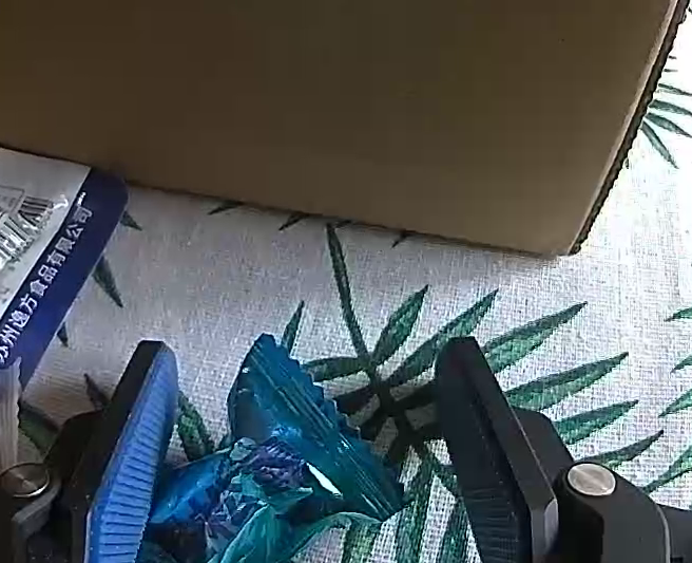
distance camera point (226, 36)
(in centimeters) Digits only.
10.5
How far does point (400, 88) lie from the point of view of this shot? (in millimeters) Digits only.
108
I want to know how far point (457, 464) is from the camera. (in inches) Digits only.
4.1
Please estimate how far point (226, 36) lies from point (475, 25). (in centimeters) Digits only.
4.3
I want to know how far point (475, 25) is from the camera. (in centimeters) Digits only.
9.3
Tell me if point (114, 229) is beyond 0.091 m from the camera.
Yes.
